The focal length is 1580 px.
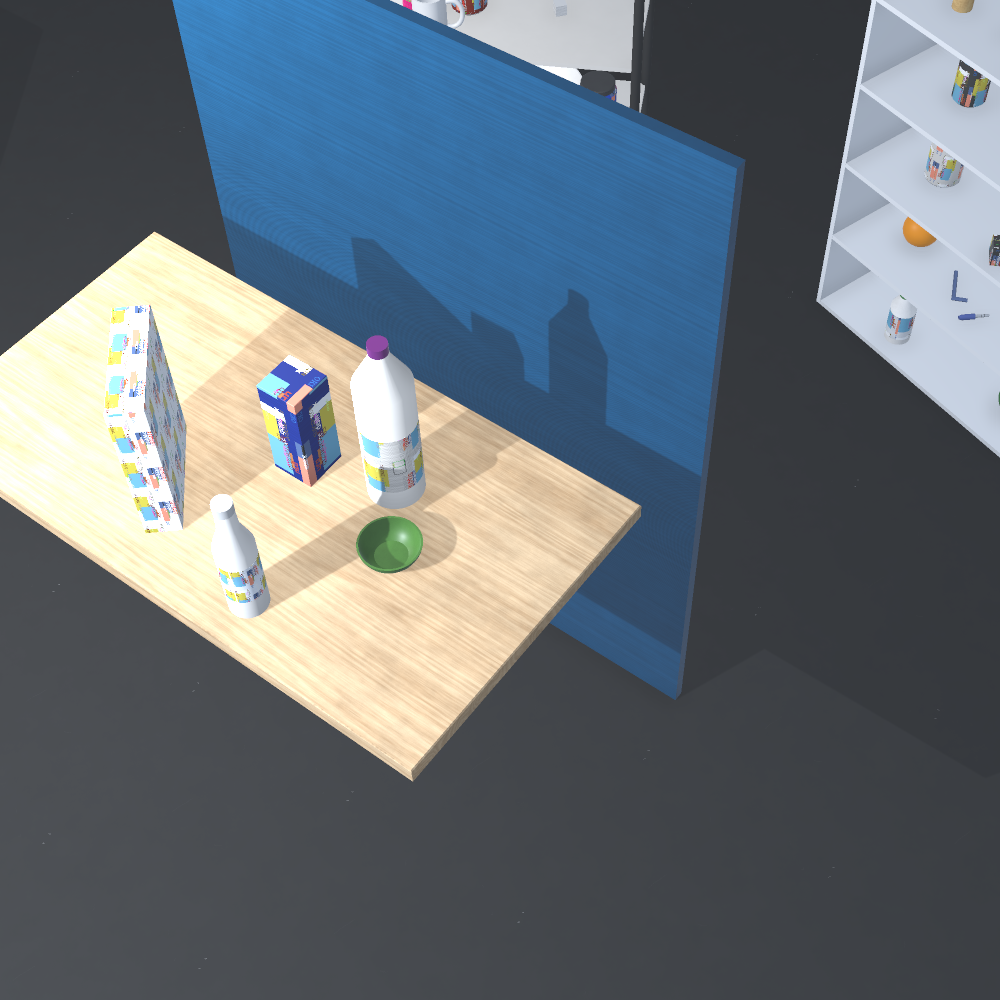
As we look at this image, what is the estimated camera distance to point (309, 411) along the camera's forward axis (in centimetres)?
224.6

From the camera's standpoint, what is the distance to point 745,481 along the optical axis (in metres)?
3.323

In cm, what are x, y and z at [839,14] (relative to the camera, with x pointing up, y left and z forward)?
(131.4, -91.9, 426.6)

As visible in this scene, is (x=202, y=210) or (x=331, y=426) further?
(x=202, y=210)

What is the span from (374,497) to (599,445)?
44.0 centimetres

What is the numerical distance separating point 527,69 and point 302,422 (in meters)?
0.580

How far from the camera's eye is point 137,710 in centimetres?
303.6

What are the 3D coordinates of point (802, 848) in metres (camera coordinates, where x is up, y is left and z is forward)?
(-0.624, -0.542, 2.824)

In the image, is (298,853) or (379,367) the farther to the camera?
(298,853)

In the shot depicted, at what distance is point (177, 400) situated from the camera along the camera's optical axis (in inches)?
93.36

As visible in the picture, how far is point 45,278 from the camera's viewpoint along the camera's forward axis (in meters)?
3.753

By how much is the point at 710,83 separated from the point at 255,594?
2.447m

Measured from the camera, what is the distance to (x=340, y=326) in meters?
2.850

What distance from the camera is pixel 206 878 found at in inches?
111.20

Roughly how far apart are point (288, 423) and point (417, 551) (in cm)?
26.0

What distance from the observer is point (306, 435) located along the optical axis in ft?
7.450

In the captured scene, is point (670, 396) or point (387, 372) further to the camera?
point (670, 396)

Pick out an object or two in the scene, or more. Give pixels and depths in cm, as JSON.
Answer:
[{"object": "box", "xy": [299, 420], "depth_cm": 223.5}]
